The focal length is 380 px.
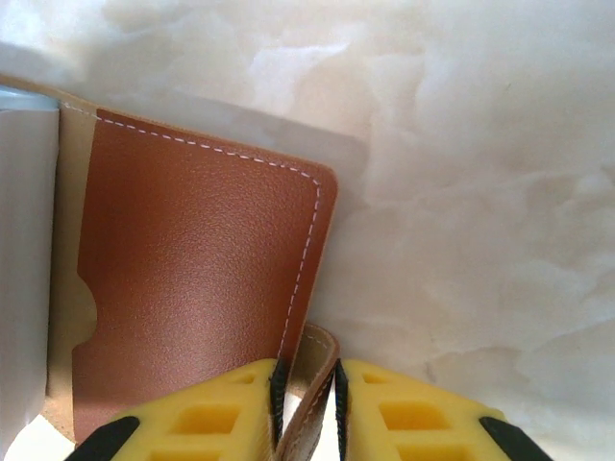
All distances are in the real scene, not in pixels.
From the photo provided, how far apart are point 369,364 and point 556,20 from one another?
79 millimetres

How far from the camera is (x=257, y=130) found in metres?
0.090

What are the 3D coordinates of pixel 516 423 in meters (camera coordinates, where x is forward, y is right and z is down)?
(0.091, 0.051, 0.046)

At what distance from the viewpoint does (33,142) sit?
3.66 inches

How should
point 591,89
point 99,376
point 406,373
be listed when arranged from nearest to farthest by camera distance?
point 591,89, point 406,373, point 99,376

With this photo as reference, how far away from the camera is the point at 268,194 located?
9.1 cm

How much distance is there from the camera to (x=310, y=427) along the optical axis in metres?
0.086

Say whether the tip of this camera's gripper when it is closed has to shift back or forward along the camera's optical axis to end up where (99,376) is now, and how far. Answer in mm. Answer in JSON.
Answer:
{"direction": "forward", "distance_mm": 23}

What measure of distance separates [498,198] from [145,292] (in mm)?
93

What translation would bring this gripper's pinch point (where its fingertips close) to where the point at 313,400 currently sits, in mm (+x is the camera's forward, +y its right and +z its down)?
(-12, 1, 1)

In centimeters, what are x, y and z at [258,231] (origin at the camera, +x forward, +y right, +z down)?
(9.4, -1.2, -0.1)

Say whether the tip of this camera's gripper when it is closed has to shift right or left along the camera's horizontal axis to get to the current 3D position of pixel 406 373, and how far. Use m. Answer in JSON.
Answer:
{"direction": "right", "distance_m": 0.024}

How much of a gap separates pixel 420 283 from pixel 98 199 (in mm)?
87

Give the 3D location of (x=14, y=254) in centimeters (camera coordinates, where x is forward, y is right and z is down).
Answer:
(9.5, -7.5, 0.5)

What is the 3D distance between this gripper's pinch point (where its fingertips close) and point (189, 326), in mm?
36

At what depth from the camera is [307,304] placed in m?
0.094

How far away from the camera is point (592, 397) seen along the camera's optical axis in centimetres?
8.5

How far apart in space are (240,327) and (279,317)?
1.2cm

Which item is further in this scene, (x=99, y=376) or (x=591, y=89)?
(x=99, y=376)

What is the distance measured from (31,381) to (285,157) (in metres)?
0.102

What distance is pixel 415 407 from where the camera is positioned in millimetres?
70

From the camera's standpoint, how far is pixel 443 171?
8.2 centimetres

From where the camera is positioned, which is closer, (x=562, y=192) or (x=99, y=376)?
(x=562, y=192)

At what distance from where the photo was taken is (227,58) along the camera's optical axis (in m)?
0.087

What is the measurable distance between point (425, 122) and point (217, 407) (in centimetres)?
7.1

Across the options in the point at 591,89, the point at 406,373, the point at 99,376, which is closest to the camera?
the point at 591,89
